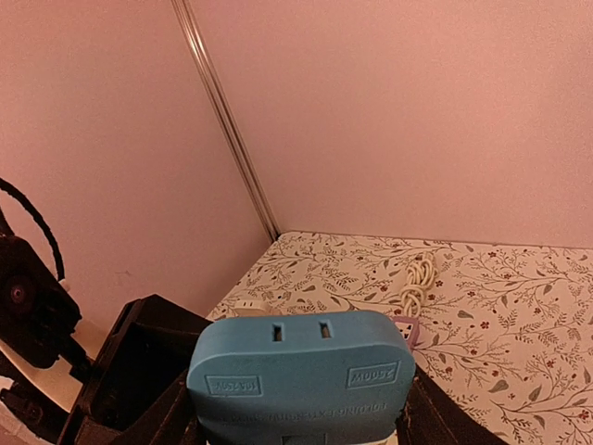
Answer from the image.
measured depth of point (x=181, y=91)	719 mm.
spatial distance point (x=475, y=214) to point (x=181, y=91)	759 mm.
point (x=330, y=408) observed depth	78 mm.
point (x=475, y=214) depth estimate	615 mm.
point (x=266, y=19) z distance from camera	609 mm.
depth to point (x=284, y=219)	956 mm.
less depth (point (x=248, y=30) vs point (x=341, y=335))	Point (x=341, y=335).
